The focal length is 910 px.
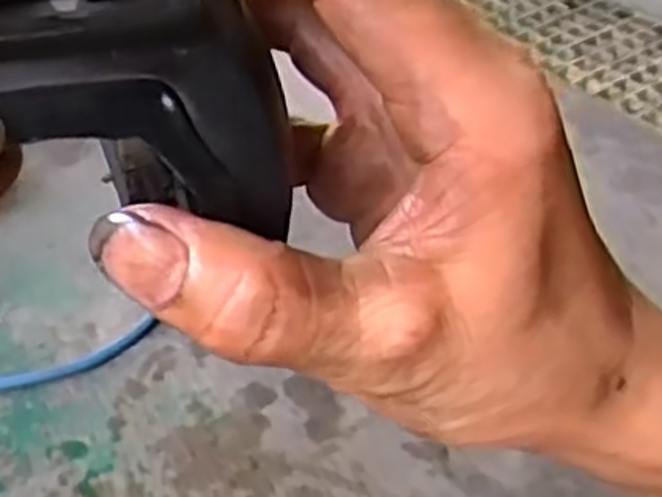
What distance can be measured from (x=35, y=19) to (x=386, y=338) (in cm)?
9.1

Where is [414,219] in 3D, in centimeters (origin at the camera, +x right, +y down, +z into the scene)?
(1.5, -0.6, 19.2)

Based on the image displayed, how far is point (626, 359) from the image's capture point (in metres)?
0.217

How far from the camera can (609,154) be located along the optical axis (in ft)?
4.324

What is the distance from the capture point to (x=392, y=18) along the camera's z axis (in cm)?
17.3

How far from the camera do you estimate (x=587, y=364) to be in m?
0.209

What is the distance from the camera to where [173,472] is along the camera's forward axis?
2.830 ft

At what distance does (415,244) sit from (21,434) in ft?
2.584

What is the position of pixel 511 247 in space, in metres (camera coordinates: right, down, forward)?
(0.033, 0.000, 0.189)

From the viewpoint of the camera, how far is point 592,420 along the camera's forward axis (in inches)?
8.46

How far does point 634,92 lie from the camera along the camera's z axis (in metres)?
1.439

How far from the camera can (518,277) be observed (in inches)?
7.53

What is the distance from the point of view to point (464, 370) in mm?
194

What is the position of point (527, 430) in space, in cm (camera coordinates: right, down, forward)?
(4.0, 4.0, 20.9)
